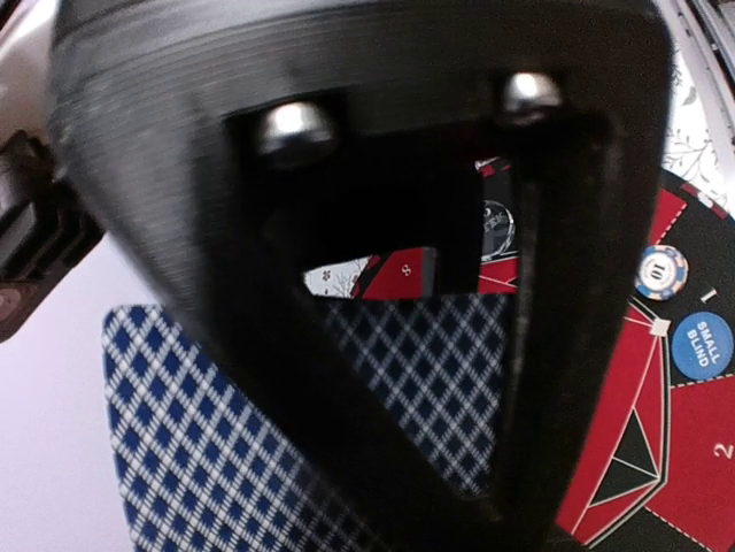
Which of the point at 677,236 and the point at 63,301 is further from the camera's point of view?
the point at 63,301

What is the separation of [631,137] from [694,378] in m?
0.273

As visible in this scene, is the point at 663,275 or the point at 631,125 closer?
the point at 631,125

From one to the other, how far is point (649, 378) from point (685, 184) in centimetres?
15.7

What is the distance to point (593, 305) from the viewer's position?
0.131ft

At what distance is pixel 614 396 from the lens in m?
0.240

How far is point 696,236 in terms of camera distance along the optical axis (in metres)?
0.222

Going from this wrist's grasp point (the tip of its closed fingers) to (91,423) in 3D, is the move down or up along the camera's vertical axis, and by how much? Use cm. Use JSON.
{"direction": "down", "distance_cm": 18.4}

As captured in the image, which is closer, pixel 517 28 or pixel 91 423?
pixel 517 28

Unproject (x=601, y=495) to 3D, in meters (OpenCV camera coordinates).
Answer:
(0.175, 0.166, 0.221)

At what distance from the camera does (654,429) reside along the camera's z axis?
210 millimetres

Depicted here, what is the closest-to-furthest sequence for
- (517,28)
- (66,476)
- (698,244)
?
(517,28) < (698,244) < (66,476)

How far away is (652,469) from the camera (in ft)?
0.657

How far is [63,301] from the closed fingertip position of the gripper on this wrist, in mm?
589

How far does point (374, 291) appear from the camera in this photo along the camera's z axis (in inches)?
17.92

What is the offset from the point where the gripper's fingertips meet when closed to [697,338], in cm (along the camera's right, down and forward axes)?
(23.4, -0.4, 11.0)

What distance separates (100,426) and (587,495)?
636mm

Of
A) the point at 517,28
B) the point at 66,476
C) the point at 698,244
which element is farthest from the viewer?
the point at 66,476

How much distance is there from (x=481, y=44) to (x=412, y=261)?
39.7 cm

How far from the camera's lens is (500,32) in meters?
0.031

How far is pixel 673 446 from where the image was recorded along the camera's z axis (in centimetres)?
19.5

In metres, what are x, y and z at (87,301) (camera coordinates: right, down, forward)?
(-0.423, 0.047, 0.497)

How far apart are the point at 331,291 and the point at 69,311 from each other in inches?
15.96

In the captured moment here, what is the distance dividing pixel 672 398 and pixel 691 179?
0.562 ft

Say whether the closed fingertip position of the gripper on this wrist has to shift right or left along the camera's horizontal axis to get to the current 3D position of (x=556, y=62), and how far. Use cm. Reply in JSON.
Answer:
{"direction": "right", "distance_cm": 1.9}

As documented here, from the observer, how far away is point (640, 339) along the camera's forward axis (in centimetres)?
23.8

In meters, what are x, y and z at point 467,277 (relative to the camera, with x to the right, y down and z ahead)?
(0.028, 0.002, 0.103)
